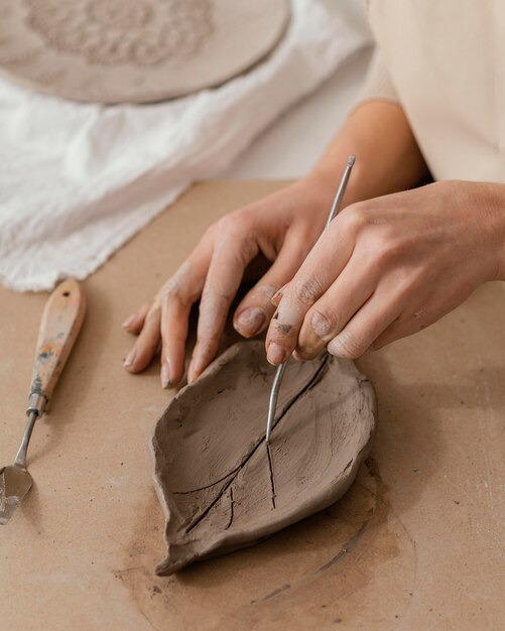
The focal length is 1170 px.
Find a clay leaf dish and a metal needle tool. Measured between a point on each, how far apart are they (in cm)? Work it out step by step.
Clay leaf dish: at (239, 458), depth ≈ 60.8 cm
Metal needle tool: at (283, 365), depth ≈ 61.6 cm
Gap across the image ≈ 5.3 cm
Depth gap = 61.6 - 60.8 = 0.8 cm
Distance = √(gap across the image² + depth gap²) = √(5.3² + 0.8²) = 5.4 cm
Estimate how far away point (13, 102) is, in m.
0.868
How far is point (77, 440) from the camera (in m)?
0.638
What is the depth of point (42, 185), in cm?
79.8
